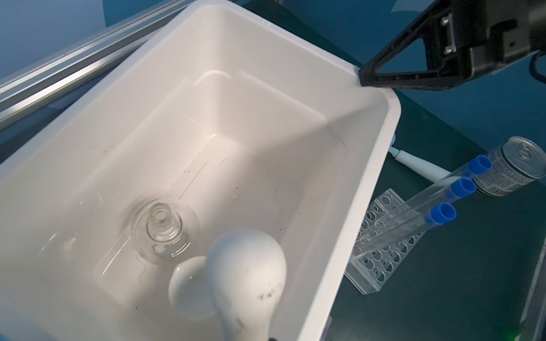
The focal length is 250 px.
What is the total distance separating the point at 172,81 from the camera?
261 mm

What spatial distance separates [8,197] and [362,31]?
25.88 inches

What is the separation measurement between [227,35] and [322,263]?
0.810 feet

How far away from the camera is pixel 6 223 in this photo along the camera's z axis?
160 mm

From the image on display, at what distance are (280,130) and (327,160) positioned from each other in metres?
0.073

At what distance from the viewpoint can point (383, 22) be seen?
0.576 metres

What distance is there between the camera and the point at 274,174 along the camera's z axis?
15.39 inches

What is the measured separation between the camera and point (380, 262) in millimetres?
336

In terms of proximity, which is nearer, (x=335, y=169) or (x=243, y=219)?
(x=335, y=169)

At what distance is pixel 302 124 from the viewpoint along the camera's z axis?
1.068ft

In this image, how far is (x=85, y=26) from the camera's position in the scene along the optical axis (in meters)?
0.334

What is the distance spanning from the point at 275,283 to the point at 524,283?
530 millimetres

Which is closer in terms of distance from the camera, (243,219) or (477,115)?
(243,219)

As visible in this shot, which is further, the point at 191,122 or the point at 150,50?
the point at 191,122

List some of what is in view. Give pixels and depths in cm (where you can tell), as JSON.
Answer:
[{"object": "white bin", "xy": [272, 30], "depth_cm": 27.6}, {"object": "clear flask", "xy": [164, 228]}, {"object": "metal can", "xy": [512, 171], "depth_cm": 44.7}, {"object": "white pestle", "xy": [246, 274]}, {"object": "white mortar", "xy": [187, 293]}]

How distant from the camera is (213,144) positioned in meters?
0.386

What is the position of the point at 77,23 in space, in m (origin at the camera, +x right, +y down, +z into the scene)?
(-0.264, -0.184, 0.324)

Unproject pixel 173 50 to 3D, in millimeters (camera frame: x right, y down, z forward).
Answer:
(-99, -109, 245)
